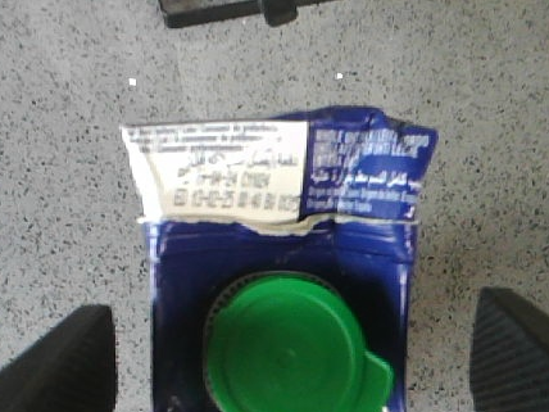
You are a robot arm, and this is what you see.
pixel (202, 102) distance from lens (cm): 35.6
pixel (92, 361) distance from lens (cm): 10.2
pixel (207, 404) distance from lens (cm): 13.3
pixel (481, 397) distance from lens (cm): 11.1
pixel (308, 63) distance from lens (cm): 36.4
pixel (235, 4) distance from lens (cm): 36.4
